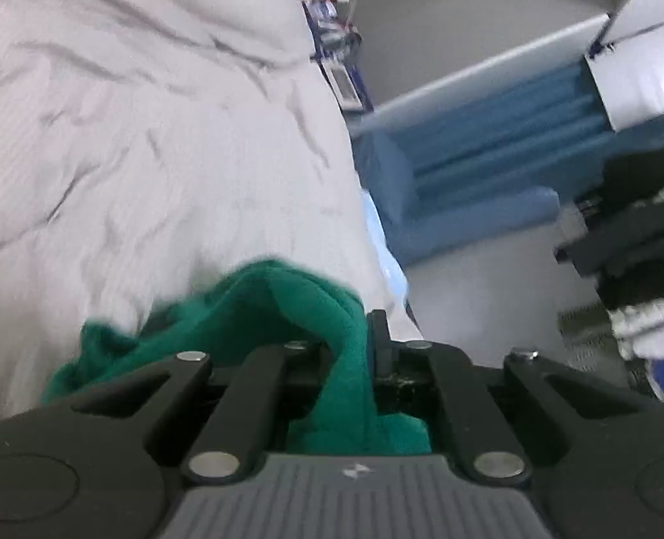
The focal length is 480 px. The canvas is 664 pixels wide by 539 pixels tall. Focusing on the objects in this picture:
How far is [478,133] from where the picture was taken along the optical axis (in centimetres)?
203.1

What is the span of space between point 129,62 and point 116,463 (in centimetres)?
46.8

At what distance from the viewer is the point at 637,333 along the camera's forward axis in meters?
1.50

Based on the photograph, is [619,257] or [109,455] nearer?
[109,455]

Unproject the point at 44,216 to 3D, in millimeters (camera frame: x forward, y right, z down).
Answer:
(301, -205, -32)

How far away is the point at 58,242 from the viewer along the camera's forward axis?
0.31 m

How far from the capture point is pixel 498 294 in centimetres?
231.9

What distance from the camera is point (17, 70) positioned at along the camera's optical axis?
28.2 cm

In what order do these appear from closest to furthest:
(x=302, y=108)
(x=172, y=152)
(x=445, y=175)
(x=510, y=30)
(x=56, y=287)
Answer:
1. (x=56, y=287)
2. (x=172, y=152)
3. (x=302, y=108)
4. (x=510, y=30)
5. (x=445, y=175)

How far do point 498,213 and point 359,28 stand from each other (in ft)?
2.39

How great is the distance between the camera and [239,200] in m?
0.55

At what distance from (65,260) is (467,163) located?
197.7 centimetres

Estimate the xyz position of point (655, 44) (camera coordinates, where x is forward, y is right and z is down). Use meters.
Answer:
(1.574, 1.391, -0.926)

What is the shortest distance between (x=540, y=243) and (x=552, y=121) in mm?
586

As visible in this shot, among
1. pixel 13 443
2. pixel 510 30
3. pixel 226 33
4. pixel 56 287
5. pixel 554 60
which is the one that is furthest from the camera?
pixel 554 60

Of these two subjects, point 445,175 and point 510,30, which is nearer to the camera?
point 510,30

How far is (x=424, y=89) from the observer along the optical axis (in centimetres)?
133.5

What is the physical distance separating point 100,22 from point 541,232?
7.011 feet

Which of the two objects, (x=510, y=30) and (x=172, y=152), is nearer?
(x=172, y=152)

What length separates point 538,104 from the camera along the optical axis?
1.90 metres

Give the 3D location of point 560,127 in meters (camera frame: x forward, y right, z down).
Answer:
(1.888, 1.002, -0.603)

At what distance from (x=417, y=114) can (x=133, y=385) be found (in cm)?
178.1

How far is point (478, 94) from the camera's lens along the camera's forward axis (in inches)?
70.38
